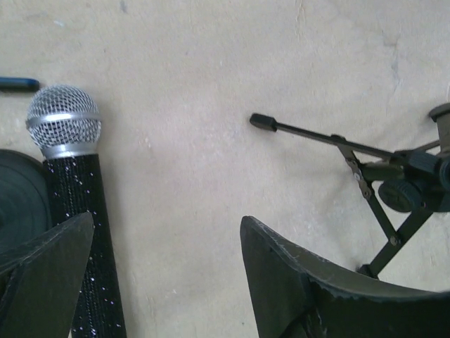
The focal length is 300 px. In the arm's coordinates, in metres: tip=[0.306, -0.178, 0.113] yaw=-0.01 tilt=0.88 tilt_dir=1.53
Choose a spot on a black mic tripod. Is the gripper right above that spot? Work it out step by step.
Black mic tripod: at (426, 179)
Going straight down, the gripper lands at: (166, 205)
Gap right in the picture ~ 0.147 m
Gap up in the picture ~ 0.020 m
Picture right, in the arm's axes = (cos(yaw), sin(yaw)) = (cos(-0.01), sin(-0.01)) = (1.000, -0.010)
Picture up, in the arm's axes = (-sin(yaw), cos(yaw)) = (0.010, 1.000)
Move = gap right * picture right + gap up * picture up = 0.147 * (1.000, -0.010) + 0.020 * (0.010, 1.000) = (0.147, 0.019) m
Target = tip + move = (0.306, -0.178) + (0.147, 0.019) = (0.453, -0.159) m
Length of the move = sqrt(0.147**2 + 0.019**2) = 0.148 m
Lined up (within 0.02 m)? 0.148 >= 0.02, so no
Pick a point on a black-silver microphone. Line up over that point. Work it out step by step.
Black-silver microphone: at (64, 117)
Going straight down, the gripper lands at: (166, 205)
Gap right in the picture ~ -0.066 m
Gap up in the picture ~ 0.059 m
Picture right, in the arm's axes = (cos(yaw), sin(yaw)) = (cos(-0.01), sin(-0.01)) = (1.000, -0.010)
Picture up, in the arm's axes = (-sin(yaw), cos(yaw)) = (0.010, 1.000)
Move = gap right * picture right + gap up * picture up = -0.066 * (1.000, -0.010) + 0.059 * (0.010, 1.000) = (-0.065, 0.060) m
Target = tip + move = (0.306, -0.178) + (-0.065, 0.060) = (0.241, -0.118) m
Length of the move = sqrt((-0.065)**2 + 0.060**2) = 0.088 m
Lined up before the move (within 0.02 m)? 0.088 >= 0.02, so no
